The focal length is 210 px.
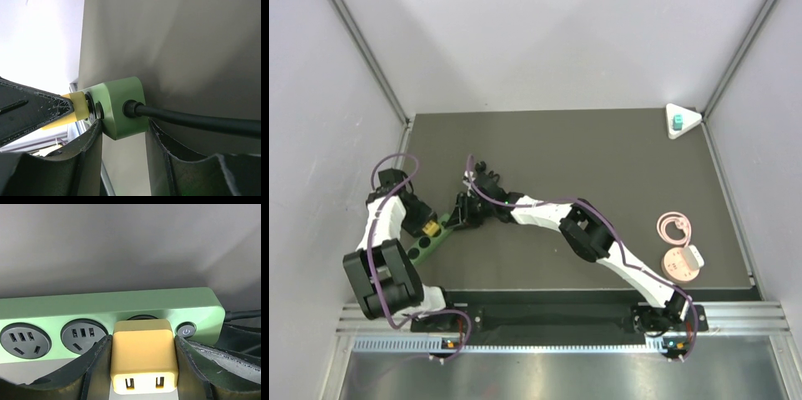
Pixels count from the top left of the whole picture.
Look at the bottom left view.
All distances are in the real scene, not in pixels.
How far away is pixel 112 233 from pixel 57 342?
3.83 inches

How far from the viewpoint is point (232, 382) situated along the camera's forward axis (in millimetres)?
68

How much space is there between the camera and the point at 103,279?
0.189 m

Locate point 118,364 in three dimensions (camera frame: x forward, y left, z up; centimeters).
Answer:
(12.4, 0.7, -3.7)

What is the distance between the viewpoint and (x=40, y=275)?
7.16 inches

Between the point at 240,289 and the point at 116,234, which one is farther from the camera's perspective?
the point at 240,289

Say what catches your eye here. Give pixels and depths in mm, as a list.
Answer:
- small yellow cube (142,359): 124 mm
- green power strip (75,311): 161 mm

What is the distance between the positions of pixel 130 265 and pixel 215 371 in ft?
0.407

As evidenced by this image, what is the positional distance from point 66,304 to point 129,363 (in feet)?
0.245

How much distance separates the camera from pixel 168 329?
0.141 m

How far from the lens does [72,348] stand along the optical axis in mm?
169

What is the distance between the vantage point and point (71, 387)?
0.213 feet

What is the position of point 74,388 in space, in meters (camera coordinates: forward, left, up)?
(0.066, 0.018, -0.027)

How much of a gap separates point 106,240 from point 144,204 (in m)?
0.040

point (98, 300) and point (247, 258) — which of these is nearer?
point (98, 300)

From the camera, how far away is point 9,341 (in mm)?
162

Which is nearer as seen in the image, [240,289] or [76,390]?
[76,390]

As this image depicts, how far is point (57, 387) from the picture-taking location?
0.200 ft
